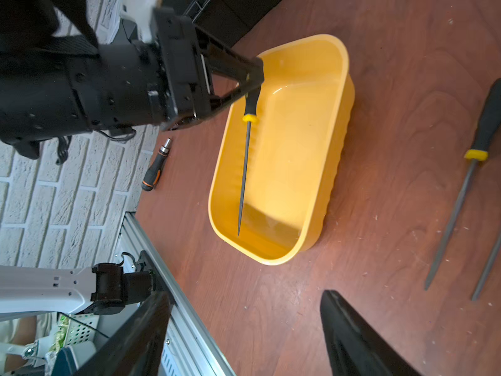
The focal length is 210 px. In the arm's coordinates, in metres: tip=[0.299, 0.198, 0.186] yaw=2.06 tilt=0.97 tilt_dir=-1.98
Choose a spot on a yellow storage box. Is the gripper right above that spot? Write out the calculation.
Yellow storage box: pixel (306, 97)
Going straight down, the gripper lands at: (359, 268)
Offset right in the picture ≈ -0.043 m
Offset up in the picture ≈ 0.209 m
Picture right, in the arm's axes = (cos(yaw), sin(yaw)) = (cos(2.06), sin(2.06)) = (-0.470, 0.883)
Picture up, in the arm's axes = (-sin(yaw), cos(yaw)) = (-0.883, -0.470)
Move = offset right × picture right + offset up × picture up = -0.043 × (-0.470, 0.883) + 0.209 × (-0.883, -0.470) = (-0.164, -0.136) m
New position = tip + move = (0.299, 0.198) + (-0.164, -0.136) = (0.135, 0.062) m
Distance to move = √((-0.164)² + (-0.136)²) = 0.213 m
Lined up (within 0.02 m)? 0.213 ≥ 0.02, so no
